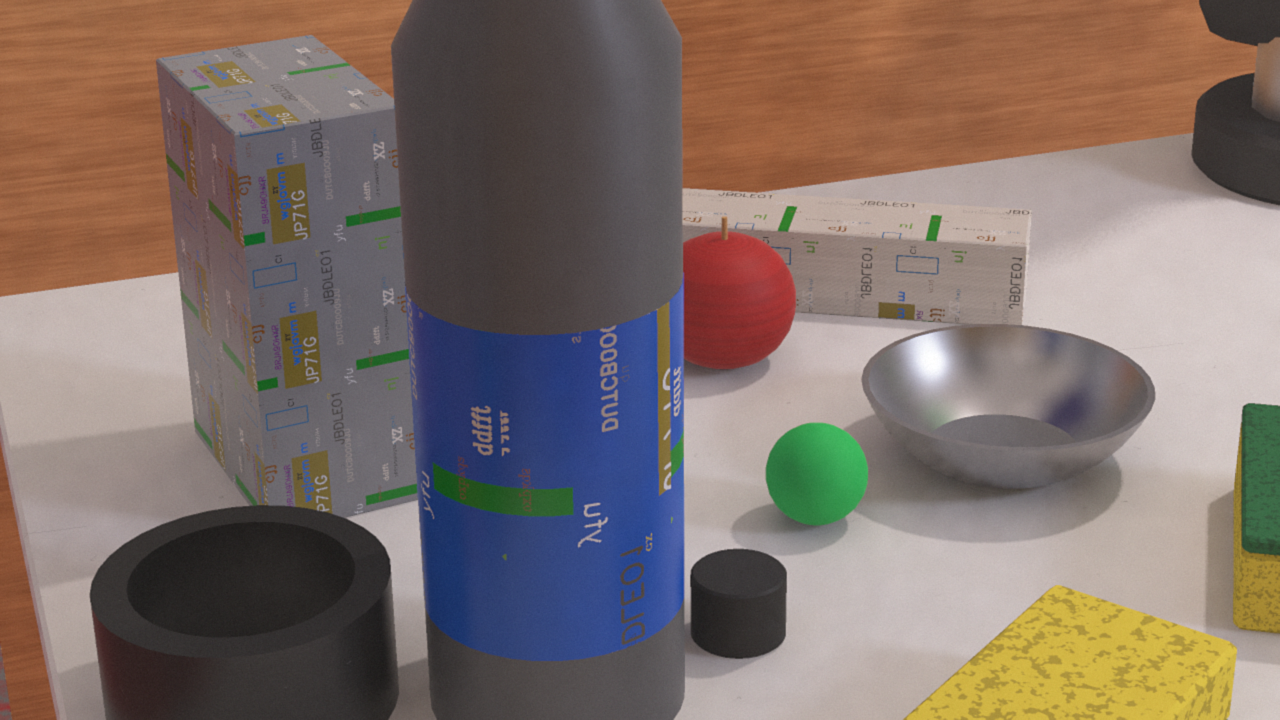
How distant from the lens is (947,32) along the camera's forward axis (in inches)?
58.05

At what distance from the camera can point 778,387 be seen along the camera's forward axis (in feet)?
3.321

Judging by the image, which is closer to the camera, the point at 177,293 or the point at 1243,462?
the point at 1243,462

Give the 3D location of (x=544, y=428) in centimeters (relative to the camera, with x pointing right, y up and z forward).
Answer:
(-2.9, -2.1, 70.6)

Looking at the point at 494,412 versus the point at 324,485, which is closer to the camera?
the point at 494,412

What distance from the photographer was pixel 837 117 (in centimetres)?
147.3

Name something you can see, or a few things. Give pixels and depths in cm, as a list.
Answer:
- box (292, 273): 85.9 cm
- bowl (1007, 402): 97.9 cm

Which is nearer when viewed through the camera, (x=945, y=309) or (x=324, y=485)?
(x=324, y=485)

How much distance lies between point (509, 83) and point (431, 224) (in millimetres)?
56

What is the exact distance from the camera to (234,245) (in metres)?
0.858

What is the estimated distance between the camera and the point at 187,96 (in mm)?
876

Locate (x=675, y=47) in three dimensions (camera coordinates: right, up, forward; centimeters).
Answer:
(1.1, 9.3, 68.8)

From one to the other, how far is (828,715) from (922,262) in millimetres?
330

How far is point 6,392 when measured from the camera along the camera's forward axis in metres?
1.017

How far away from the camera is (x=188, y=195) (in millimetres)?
906

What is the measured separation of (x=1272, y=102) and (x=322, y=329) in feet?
1.896

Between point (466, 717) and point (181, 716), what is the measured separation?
3.64 inches

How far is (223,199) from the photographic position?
2.819 feet
